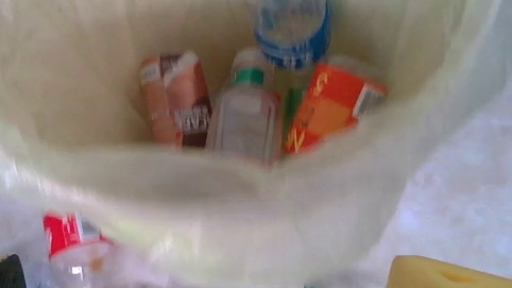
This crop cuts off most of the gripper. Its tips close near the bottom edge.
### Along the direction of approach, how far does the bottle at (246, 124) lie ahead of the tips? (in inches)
10 in

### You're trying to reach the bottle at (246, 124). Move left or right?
right

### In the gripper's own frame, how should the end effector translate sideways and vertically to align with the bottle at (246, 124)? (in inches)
1 in to the right, then 3 in down

